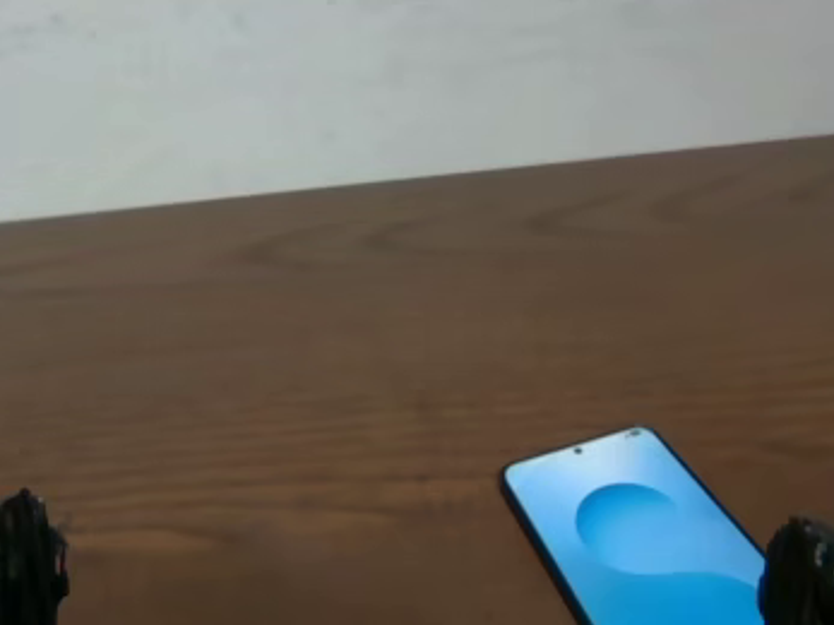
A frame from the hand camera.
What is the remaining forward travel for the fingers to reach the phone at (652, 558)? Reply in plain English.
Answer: For the fingertips to be even with the phone at (652, 558), the arm must advance 14.4 centimeters.
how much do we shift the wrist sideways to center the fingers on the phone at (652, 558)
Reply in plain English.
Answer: To line the gripper up with the phone at (652, 558), it needs to move 9.1 centimeters right.
